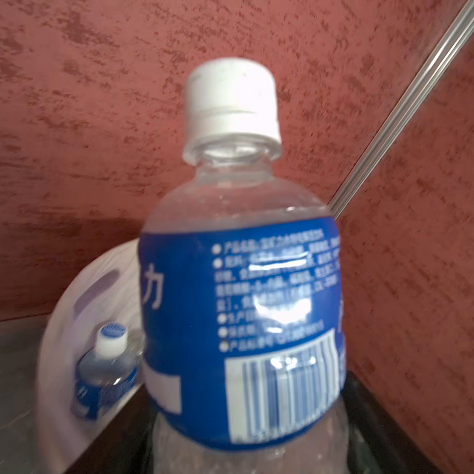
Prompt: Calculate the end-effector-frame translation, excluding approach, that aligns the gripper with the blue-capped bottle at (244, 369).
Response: left: 0.1cm, up: 3.6cm

